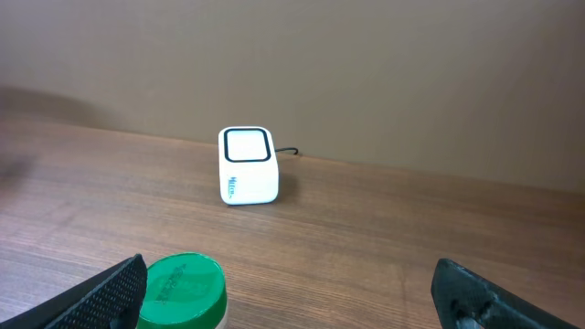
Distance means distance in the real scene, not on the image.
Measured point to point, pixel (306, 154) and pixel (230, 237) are three hundred two millimetres apart.
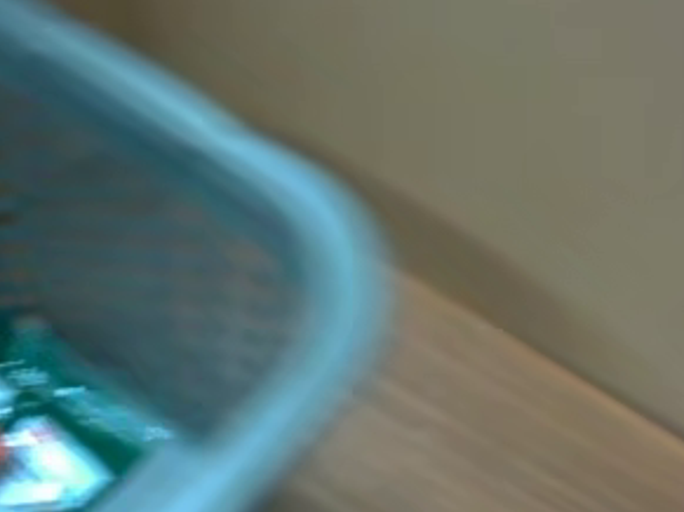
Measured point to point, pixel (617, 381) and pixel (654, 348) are fifty-three millimetres apart.
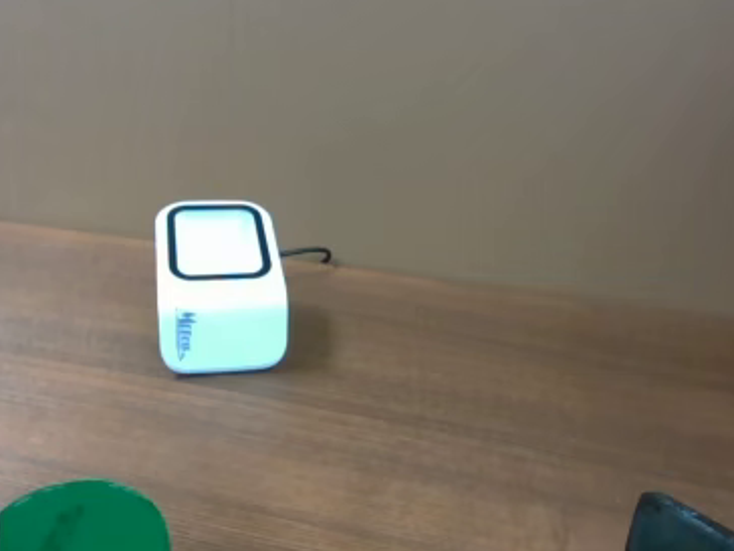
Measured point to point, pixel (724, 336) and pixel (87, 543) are five hundred forty-six millimetres apart.
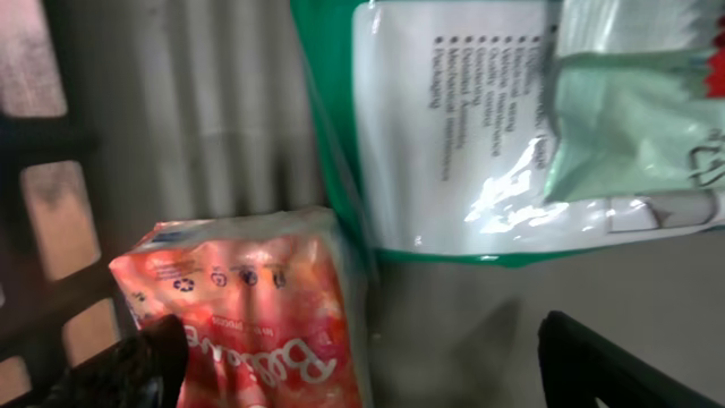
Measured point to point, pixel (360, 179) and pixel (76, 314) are seventy-three millimetres apart.
